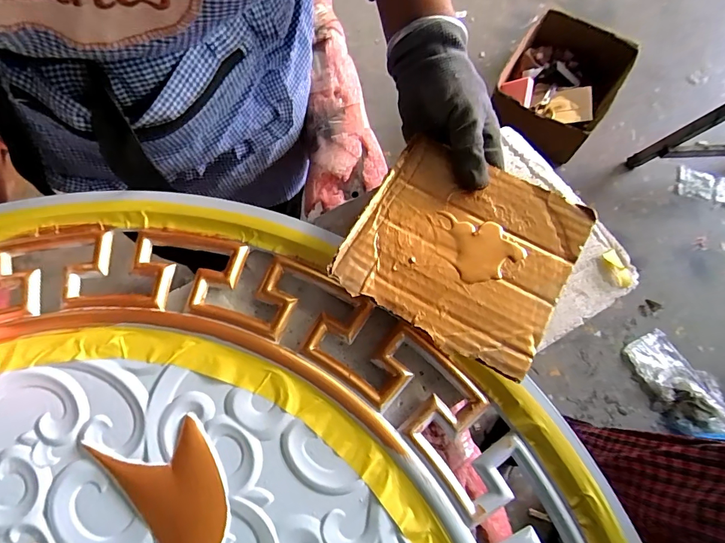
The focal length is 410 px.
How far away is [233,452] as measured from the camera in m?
0.297

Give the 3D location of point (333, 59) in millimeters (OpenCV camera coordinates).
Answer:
(-38, -286, 546)

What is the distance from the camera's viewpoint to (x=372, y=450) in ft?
0.989

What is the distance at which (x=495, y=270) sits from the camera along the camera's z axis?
30.6 centimetres

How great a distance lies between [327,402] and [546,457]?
169 mm

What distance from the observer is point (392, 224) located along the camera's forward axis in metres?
0.321

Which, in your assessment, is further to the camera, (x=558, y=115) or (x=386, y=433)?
(x=558, y=115)

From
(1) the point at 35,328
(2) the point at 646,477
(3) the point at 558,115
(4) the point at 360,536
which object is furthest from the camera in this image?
(3) the point at 558,115

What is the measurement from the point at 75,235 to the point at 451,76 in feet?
1.097

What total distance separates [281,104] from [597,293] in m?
0.374

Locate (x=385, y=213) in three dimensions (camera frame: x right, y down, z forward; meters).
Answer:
(0.018, -0.047, 0.324)

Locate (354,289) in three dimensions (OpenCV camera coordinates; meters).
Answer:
(-0.006, 0.013, 0.303)

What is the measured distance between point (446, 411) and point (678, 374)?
1450mm

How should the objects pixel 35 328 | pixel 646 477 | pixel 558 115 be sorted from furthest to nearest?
pixel 558 115, pixel 646 477, pixel 35 328

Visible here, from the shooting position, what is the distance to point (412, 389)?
0.329m

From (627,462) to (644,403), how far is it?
1.042 meters

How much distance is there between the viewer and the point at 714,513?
36.1 centimetres

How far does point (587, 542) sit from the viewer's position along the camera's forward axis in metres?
0.293

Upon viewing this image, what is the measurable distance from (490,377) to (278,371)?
16.5 cm

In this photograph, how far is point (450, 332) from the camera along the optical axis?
0.966ft

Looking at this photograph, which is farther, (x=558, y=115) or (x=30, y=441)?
(x=558, y=115)

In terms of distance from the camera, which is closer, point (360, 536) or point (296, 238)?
point (360, 536)

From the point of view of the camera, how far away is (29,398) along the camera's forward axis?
0.993ft
